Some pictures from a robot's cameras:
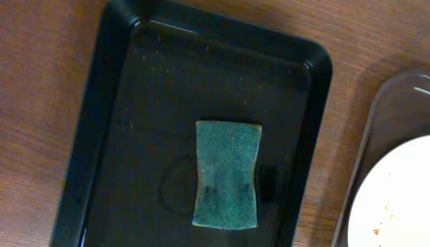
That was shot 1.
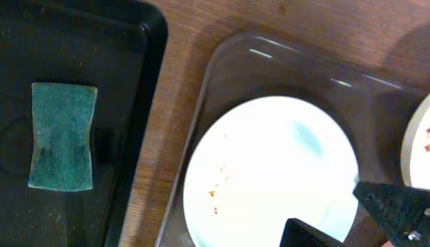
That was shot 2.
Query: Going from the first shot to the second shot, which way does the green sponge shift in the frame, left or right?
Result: left
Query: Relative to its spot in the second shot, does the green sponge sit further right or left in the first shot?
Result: right
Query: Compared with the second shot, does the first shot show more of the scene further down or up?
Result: up
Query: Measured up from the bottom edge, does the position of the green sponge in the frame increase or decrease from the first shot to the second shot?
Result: increase
